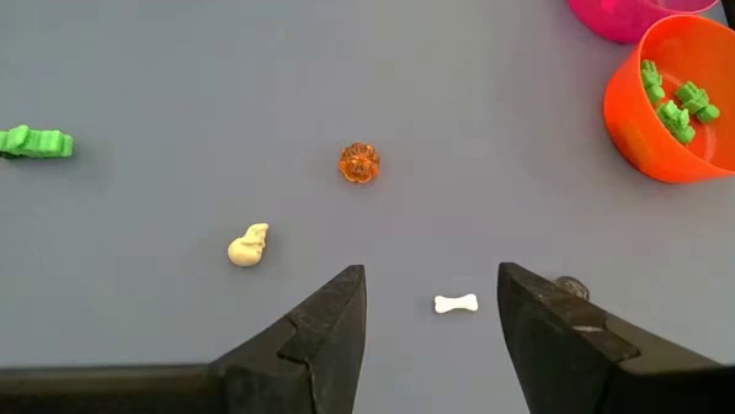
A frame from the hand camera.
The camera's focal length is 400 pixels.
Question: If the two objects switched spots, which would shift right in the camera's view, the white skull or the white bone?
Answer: the white skull

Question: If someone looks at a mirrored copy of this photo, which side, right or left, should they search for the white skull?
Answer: right

